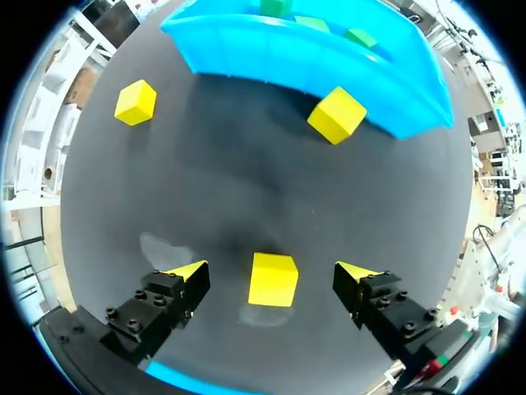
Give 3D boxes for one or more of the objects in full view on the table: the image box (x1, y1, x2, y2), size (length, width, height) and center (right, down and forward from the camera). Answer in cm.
yellow cube: [307, 86, 367, 145], [3.4, 3.1, 3.2], [5.5, -6.2, 11.6] cm
yellow cube: [248, 253, 298, 307], [3.3, 3.0, 3.1], [0.6, 5.8, 11.8] cm

